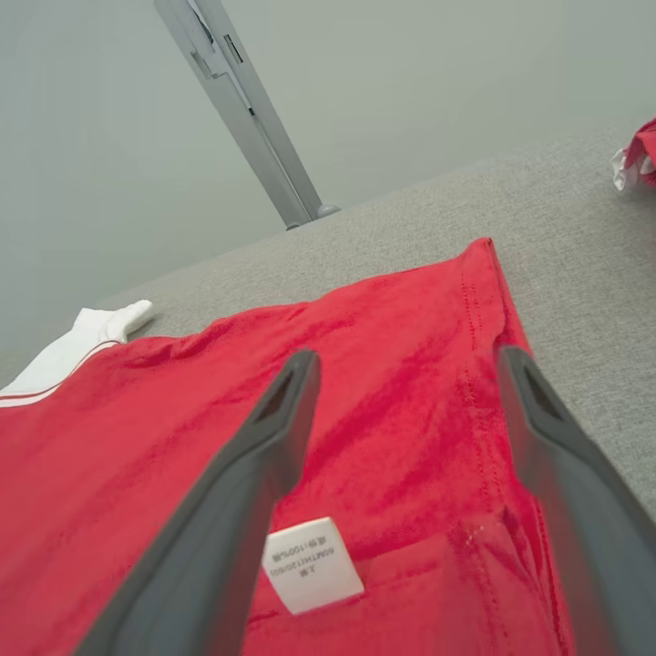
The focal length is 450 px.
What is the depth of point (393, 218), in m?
0.355
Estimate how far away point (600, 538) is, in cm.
6.2
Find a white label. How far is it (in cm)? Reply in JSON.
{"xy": [307, 563], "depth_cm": 14.3}
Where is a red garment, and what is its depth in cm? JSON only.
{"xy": [32, 504], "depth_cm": 24.9}
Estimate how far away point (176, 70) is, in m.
0.598
